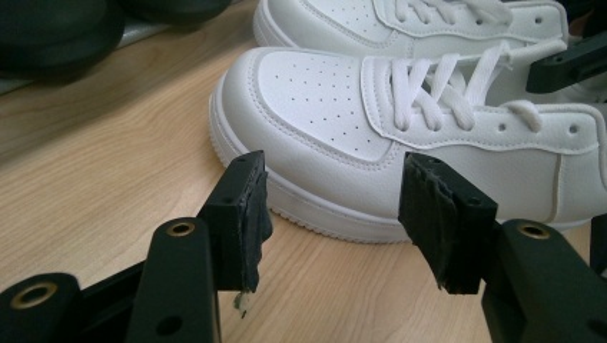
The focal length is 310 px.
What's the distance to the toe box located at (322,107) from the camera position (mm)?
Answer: 155
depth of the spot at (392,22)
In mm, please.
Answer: 208
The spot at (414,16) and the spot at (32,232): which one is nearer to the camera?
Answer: spot at (32,232)
